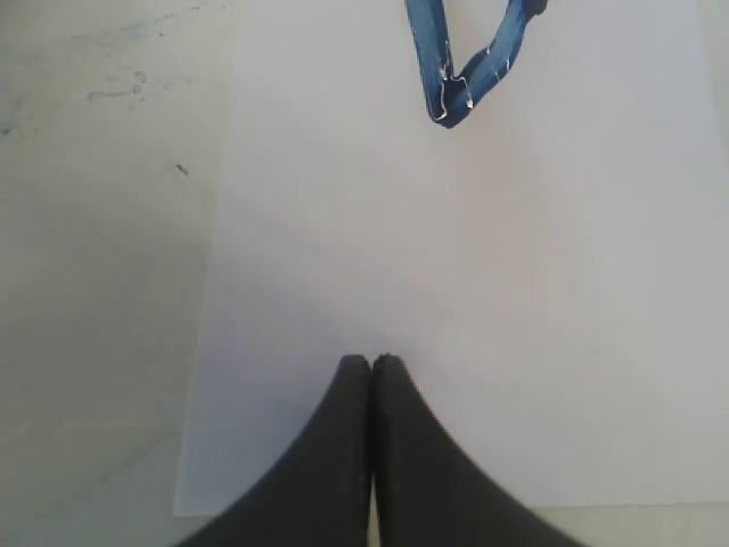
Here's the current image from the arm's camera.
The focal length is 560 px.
Q1. Any idea how far pixel (670,97) is from pixel (211,347) in centimetres? Answer in a sentence.
A1. Taking depth into account, pixel (670,97) and pixel (211,347) are 20.9 centimetres apart.

Q2. how far apart pixel (411,40) and pixel (73,184)
(in centimetres) Answer in a sentence.
A2. A straight line from pixel (411,40) to pixel (73,184) would be 10.9 centimetres long.

Q3. how far between pixel (39,495) and pixel (179,203)
(in centimetres) Answer in a sentence.
A3. In the real scene, pixel (39,495) and pixel (179,203) are separated by 6.2 centimetres, point to point.

